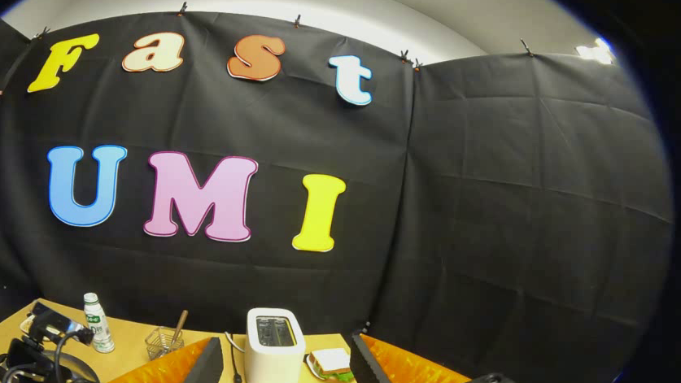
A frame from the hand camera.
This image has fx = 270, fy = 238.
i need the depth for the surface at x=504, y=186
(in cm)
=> 81.8 cm
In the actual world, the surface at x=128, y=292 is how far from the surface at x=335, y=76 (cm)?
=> 127.6 cm
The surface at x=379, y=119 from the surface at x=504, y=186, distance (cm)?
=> 60.4 cm
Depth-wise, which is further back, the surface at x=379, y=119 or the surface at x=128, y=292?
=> the surface at x=379, y=119
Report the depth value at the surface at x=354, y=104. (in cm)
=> 106.1 cm
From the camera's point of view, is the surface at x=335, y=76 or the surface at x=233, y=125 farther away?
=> the surface at x=335, y=76
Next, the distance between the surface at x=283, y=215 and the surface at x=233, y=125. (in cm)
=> 39.9 cm
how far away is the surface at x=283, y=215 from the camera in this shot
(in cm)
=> 87.7 cm
